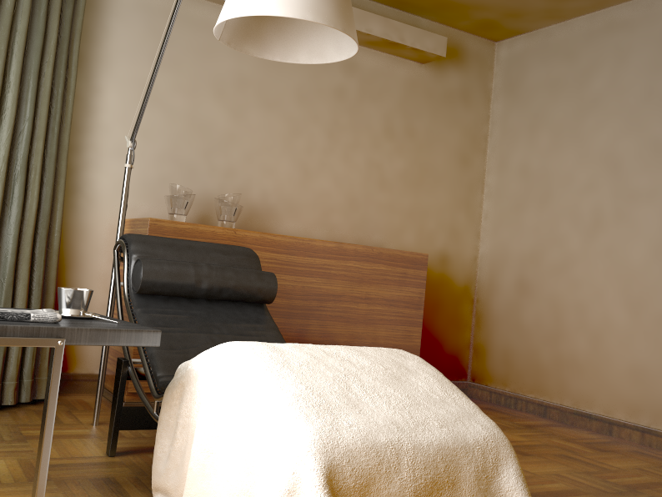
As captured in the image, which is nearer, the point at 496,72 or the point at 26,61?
the point at 26,61

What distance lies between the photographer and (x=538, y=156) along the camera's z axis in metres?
4.72

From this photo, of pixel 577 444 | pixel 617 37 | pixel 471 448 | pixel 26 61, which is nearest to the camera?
pixel 471 448

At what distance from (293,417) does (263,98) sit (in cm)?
291

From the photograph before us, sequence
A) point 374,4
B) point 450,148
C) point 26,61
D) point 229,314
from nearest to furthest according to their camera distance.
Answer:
1. point 229,314
2. point 26,61
3. point 374,4
4. point 450,148

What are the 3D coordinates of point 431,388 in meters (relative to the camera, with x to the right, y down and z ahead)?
(0.26, 0.36, 1.94)

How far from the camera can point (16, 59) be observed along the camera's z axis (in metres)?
3.09

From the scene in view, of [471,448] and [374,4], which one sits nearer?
[471,448]

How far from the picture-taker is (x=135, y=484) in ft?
7.71

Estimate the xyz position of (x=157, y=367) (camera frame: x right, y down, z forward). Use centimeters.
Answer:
(-57, 39, 244)

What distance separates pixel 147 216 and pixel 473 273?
7.59 ft

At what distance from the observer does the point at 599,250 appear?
13.9ft

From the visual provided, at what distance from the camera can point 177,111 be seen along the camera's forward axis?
3.97 m

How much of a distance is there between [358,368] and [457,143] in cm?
333

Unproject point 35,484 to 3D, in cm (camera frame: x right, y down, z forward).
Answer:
(-69, 55, 176)

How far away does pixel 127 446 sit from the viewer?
2.80m

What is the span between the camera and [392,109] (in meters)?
4.71

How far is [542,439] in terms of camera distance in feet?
12.3

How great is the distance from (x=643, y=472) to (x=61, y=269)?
2.87 m

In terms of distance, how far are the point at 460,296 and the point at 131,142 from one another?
2.68 metres

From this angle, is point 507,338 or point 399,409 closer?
point 399,409

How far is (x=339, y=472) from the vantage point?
1542 mm

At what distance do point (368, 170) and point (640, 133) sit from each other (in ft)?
5.24
